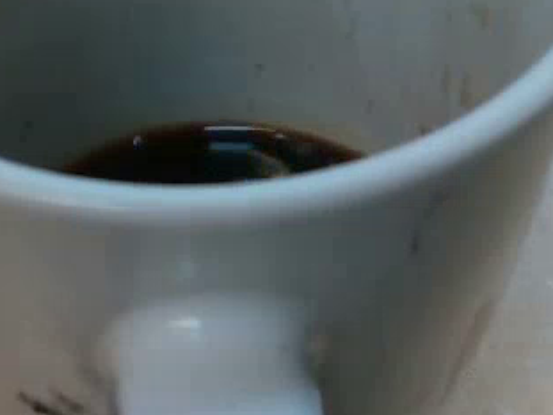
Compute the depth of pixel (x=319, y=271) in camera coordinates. Its depth is about 9.7 cm.
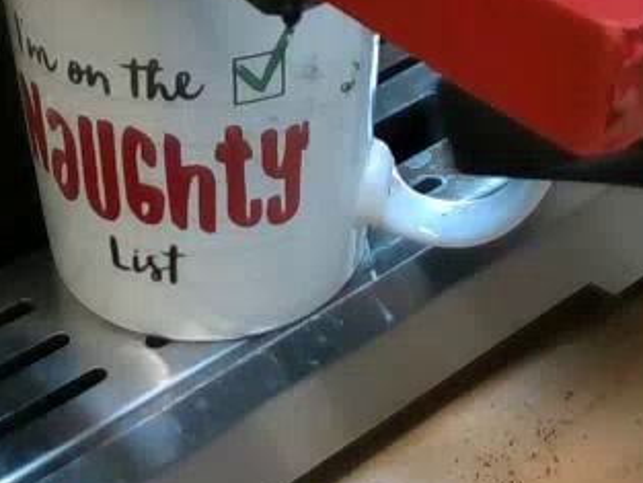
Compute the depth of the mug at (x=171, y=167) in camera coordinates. Its depth is about 25.2 cm.
